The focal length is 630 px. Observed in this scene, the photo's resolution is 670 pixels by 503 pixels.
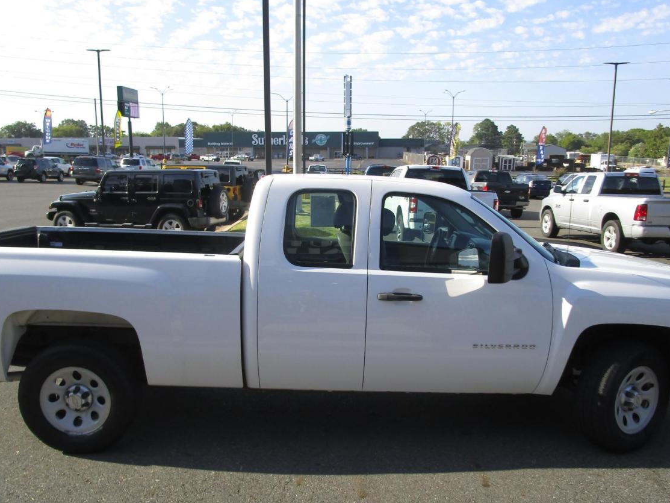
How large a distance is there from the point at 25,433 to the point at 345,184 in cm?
303

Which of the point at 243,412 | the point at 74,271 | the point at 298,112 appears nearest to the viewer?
the point at 74,271

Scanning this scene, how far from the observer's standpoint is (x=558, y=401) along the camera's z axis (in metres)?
5.48

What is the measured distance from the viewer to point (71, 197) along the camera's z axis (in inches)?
660

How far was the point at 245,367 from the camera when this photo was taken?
4.20m

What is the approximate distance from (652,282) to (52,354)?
4166 mm

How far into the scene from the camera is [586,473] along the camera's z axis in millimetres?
4127

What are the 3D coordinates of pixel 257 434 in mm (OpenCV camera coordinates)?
(-588, 1380, 4671)

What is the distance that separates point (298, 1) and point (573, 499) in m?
13.5

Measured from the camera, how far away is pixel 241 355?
416 centimetres

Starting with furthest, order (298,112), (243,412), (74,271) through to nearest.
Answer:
1. (298,112)
2. (243,412)
3. (74,271)

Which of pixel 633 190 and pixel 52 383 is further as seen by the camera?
pixel 633 190

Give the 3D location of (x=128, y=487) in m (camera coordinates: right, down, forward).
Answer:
(-1.30, 1.49, 3.87)

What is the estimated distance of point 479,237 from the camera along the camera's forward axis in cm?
436

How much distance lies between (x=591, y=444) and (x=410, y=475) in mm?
1437

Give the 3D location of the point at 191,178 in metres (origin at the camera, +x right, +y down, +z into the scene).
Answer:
(-3.57, -1.82, 15.66)

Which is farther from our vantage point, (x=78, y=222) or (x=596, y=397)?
(x=78, y=222)

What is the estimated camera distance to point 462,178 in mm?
14236

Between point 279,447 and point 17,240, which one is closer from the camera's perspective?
point 279,447

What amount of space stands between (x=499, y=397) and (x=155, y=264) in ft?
10.5

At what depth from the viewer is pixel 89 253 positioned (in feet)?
13.7

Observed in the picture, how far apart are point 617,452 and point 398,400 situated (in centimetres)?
177

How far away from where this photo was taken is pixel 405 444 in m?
4.52
